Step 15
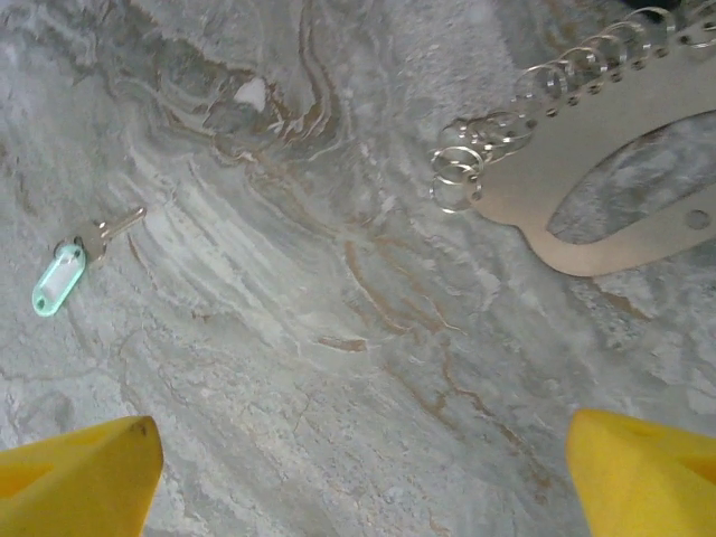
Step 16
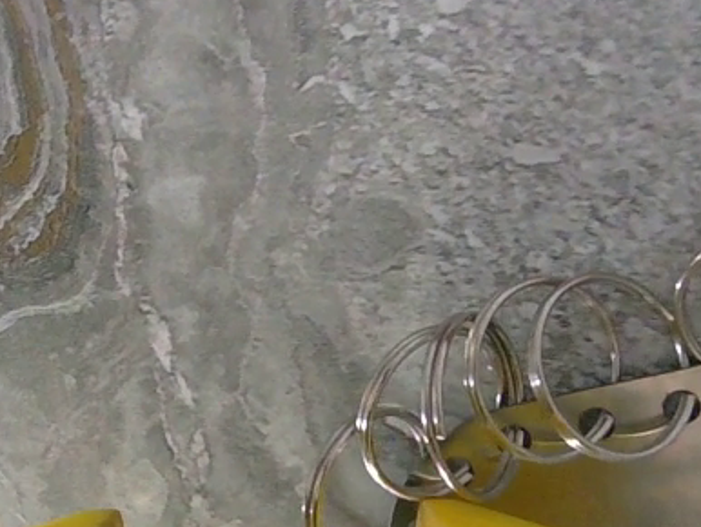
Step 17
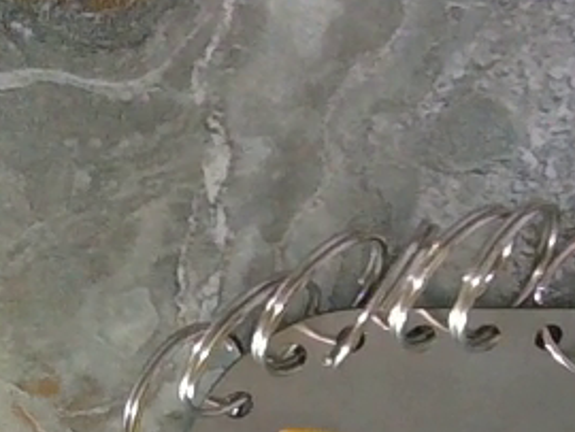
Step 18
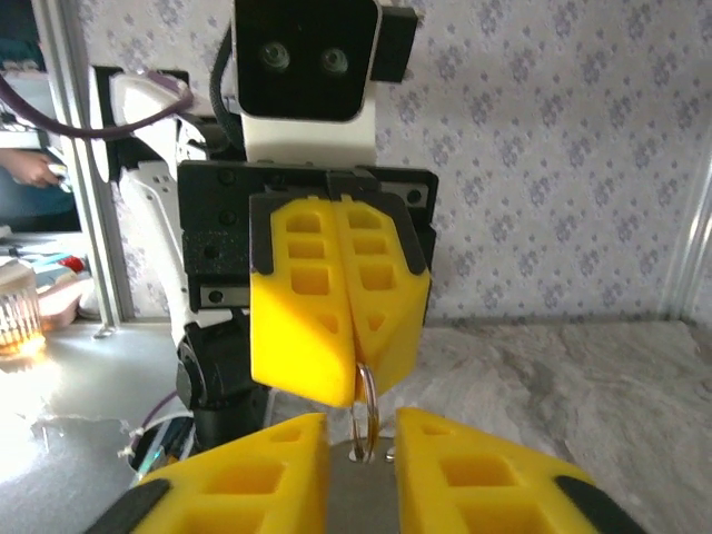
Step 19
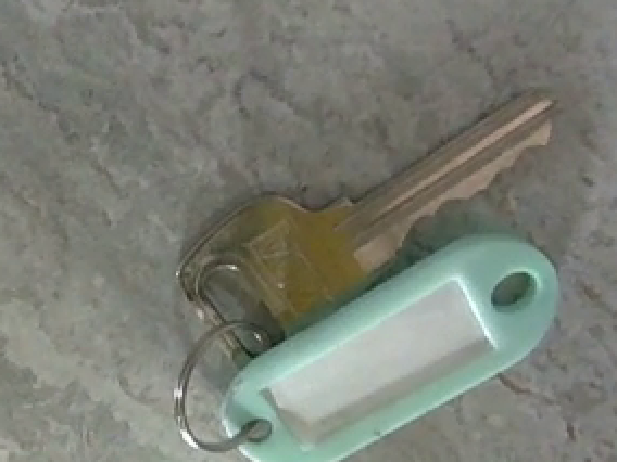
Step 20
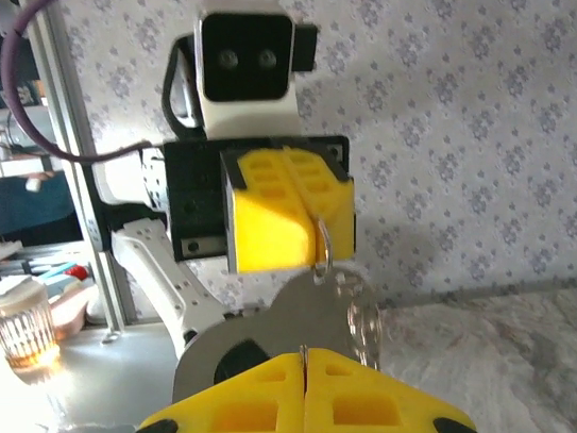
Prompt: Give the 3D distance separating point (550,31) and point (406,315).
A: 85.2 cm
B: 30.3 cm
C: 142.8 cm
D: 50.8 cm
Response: D

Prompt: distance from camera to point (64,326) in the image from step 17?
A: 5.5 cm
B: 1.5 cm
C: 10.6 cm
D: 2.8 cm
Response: C

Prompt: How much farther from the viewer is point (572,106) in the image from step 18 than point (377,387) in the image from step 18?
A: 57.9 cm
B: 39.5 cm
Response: A

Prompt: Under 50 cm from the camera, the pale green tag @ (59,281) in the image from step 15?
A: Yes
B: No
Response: A

